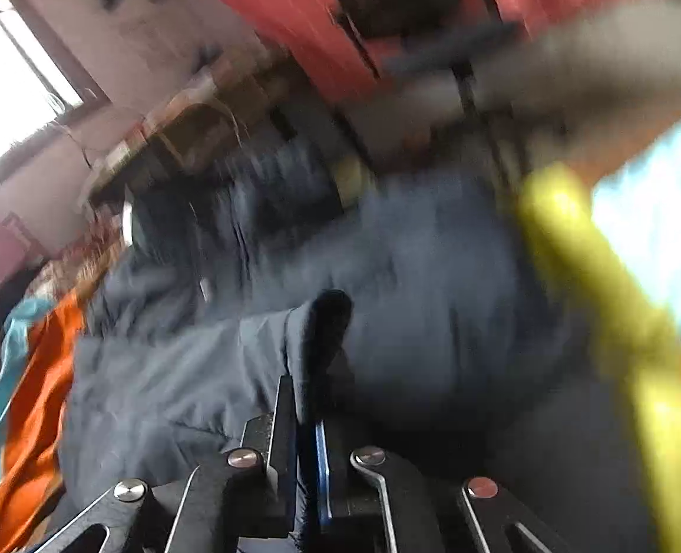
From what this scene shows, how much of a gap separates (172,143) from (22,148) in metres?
0.529

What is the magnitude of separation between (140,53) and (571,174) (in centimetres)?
152.2

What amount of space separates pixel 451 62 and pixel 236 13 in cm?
105.2

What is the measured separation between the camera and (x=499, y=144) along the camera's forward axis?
1.267 m

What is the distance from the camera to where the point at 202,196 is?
0.396m

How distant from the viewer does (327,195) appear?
0.390 m

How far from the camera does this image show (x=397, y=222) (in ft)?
0.985

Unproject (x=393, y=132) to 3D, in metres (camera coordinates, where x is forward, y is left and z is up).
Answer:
(1.637, -0.267, 0.693)

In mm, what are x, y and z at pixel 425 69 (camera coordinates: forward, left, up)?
(899, -255, 594)

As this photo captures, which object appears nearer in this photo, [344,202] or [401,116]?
[344,202]

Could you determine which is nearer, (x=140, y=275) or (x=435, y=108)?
(x=140, y=275)

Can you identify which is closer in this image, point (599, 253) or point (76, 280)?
point (599, 253)

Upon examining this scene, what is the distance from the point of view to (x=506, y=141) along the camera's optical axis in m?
1.265

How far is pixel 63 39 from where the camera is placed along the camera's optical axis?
2.609ft

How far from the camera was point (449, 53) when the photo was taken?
85.0 centimetres

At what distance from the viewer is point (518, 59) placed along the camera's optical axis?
1.216 meters

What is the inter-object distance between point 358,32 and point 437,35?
0.908ft
